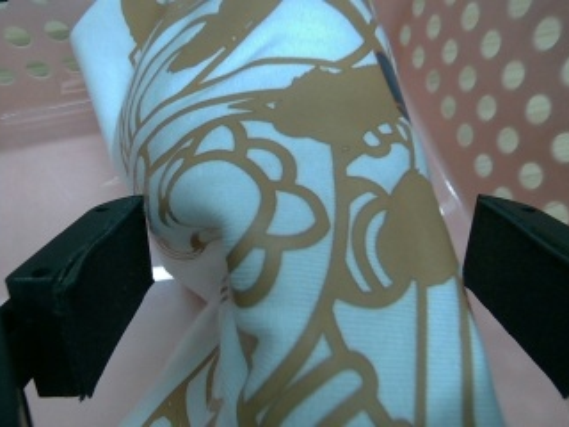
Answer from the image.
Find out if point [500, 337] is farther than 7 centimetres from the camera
yes

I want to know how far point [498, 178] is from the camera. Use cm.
14.4

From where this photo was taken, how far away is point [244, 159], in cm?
6.3

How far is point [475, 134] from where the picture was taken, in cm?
15.0

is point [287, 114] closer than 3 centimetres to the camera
no

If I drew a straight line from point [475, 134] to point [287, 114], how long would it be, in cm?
11.1

